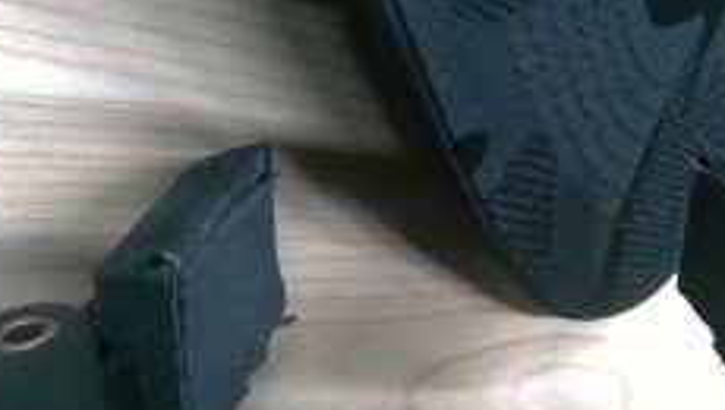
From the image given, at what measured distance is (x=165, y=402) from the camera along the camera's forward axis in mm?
71

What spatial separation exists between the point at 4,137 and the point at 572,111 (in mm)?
86

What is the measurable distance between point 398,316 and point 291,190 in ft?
0.095

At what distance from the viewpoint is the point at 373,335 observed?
0.117 meters

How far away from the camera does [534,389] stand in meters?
0.124

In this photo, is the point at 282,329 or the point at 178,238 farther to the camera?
the point at 282,329

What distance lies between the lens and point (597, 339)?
133mm

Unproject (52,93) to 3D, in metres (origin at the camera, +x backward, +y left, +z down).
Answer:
(-0.113, 0.049, -0.018)

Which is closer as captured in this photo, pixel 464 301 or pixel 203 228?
pixel 203 228

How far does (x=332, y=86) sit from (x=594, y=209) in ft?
0.180

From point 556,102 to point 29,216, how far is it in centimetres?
7.9

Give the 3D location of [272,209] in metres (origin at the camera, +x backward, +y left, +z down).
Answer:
(-0.091, 0.012, 0.001)

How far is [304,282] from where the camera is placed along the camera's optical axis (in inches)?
4.59

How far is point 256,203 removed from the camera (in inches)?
3.40

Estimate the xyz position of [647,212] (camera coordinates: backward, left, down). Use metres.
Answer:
(-0.122, -0.053, 0.001)

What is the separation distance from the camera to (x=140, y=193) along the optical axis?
0.368ft

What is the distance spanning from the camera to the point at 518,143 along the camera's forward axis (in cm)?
9.4

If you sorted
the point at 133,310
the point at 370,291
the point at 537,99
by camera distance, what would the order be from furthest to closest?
the point at 370,291, the point at 537,99, the point at 133,310

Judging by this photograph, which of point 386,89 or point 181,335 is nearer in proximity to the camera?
point 181,335

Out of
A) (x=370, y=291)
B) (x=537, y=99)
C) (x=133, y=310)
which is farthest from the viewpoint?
(x=370, y=291)

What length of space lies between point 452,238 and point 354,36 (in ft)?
0.151

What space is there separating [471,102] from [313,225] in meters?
0.044

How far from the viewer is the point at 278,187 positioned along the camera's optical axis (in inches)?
4.79
